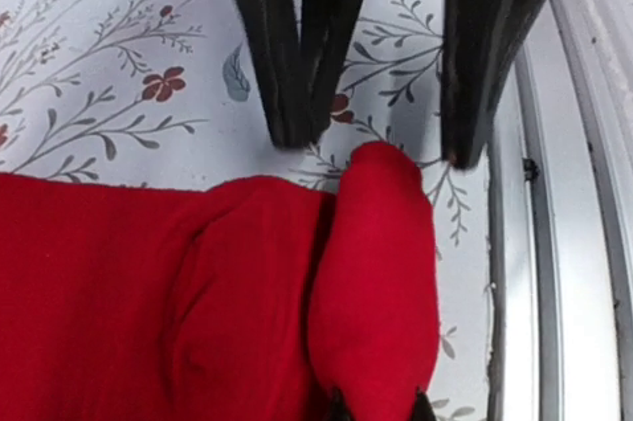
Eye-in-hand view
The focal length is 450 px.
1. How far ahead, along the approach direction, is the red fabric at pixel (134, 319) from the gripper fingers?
Roughly 0.5 inches.
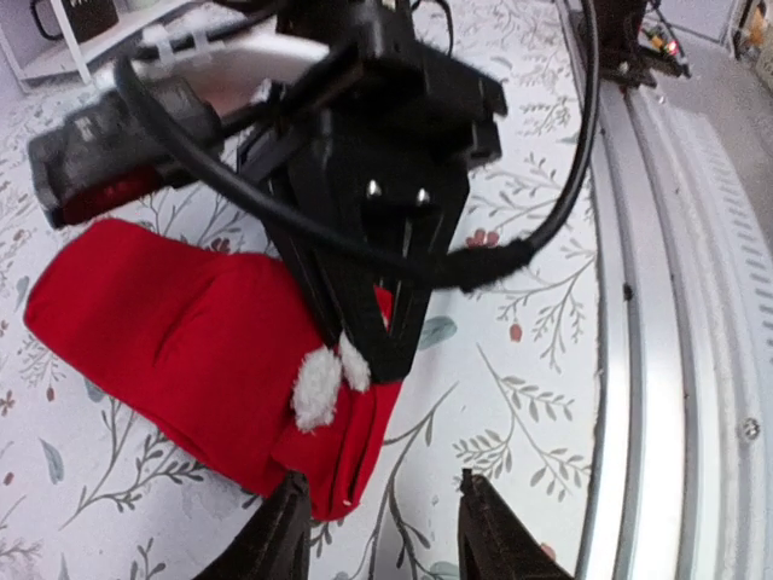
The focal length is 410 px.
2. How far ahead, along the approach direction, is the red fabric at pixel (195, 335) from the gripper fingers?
Roughly 2.5 inches.
